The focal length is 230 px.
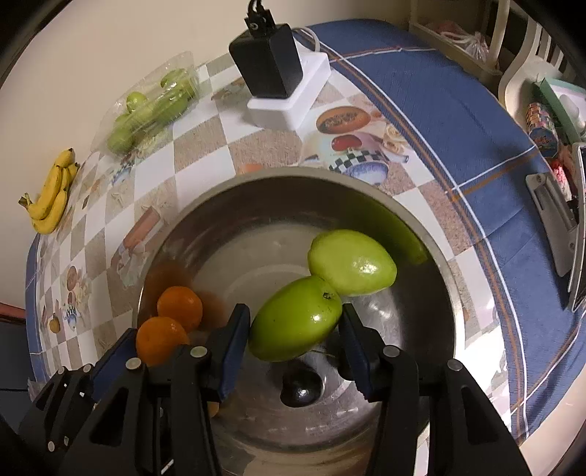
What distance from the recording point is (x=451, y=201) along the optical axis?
0.145m

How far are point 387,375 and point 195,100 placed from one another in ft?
1.144

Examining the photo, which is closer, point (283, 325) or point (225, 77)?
point (283, 325)

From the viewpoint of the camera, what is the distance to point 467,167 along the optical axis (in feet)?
0.483

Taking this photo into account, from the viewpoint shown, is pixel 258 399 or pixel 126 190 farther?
pixel 126 190

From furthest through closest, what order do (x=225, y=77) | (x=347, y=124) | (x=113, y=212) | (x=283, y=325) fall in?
(x=225, y=77), (x=113, y=212), (x=347, y=124), (x=283, y=325)

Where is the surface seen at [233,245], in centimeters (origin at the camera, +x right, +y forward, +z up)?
(-4.6, 17.3, 0.5)

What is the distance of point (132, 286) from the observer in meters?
0.192

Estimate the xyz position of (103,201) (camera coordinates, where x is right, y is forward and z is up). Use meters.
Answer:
(-0.282, 0.241, 0.076)

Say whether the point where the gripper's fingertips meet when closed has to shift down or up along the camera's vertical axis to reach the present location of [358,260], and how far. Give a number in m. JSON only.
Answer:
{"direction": "up", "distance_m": 0.032}

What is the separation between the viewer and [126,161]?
249 mm

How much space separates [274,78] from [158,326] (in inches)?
7.91

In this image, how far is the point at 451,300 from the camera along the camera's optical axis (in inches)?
4.05

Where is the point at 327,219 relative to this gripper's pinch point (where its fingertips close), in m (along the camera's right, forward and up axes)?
(0.024, 0.027, 0.059)

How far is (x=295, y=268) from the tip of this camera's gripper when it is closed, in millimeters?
40

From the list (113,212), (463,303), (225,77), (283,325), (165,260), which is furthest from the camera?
(225,77)

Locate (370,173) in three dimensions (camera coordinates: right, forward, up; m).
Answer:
(0.063, 0.165, 0.063)

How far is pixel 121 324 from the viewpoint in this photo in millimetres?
187

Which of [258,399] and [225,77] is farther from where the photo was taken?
[225,77]

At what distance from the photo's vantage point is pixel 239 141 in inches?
7.99

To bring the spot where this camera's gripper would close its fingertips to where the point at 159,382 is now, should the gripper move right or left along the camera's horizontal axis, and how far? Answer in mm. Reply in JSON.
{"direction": "left", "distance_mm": 50}

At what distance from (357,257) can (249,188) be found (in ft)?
0.288

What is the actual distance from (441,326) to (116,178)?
1.330ft

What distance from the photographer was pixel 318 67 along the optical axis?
0.174 m

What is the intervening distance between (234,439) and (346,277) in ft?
0.521

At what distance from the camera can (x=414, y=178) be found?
0.156 m

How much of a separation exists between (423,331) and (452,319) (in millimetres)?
25
